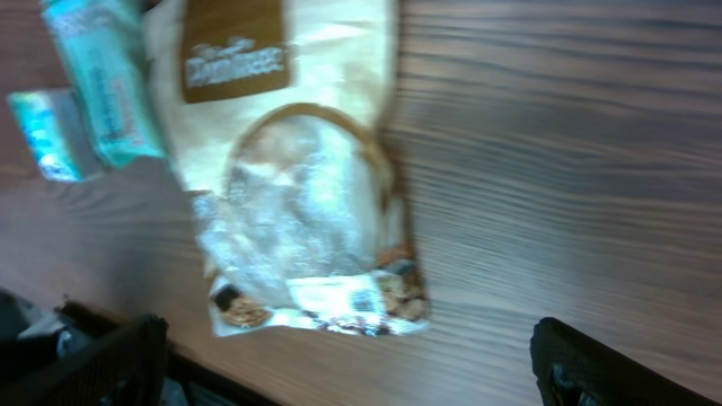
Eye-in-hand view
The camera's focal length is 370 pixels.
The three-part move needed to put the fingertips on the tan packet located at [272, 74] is 3.9 cm to the left, 5.5 cm up and 10.1 cm forward.
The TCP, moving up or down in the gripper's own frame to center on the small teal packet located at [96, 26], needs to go 7.7 cm up.
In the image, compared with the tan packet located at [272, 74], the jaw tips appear lower.
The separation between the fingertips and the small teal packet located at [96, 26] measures 24.3 cm.
